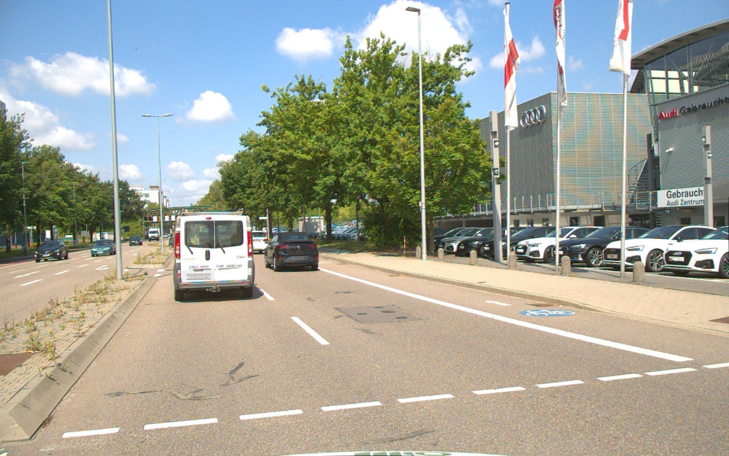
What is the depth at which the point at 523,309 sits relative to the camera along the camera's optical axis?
11.6 metres

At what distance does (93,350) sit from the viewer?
26.0 ft

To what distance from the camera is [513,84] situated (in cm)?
2126

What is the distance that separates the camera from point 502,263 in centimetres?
2276

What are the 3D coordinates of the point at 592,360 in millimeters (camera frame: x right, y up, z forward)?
(2534, -1479, 7012)

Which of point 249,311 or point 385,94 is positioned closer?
point 249,311

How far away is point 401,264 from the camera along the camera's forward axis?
984 inches

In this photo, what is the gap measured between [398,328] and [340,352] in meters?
2.09

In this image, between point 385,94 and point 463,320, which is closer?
point 463,320

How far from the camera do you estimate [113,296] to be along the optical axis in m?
14.2

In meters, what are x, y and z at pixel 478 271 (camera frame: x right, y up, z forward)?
(3.44, -1.42, 19.55)

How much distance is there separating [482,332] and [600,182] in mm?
47113

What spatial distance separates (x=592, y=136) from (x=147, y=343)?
49.6 m

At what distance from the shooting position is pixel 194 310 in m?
12.7

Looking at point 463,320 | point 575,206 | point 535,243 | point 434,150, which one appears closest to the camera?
point 463,320

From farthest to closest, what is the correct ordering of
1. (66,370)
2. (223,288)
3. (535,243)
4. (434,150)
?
(434,150) > (535,243) > (223,288) > (66,370)

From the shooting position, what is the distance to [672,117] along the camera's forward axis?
126 ft

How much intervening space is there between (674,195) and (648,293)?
2771 cm

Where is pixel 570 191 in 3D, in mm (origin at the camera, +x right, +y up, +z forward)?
(16883, 2626, 51690)

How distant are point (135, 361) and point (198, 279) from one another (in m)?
6.33

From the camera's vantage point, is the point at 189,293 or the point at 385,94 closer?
the point at 189,293

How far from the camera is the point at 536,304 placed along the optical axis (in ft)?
40.5

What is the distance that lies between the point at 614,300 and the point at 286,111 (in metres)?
28.5
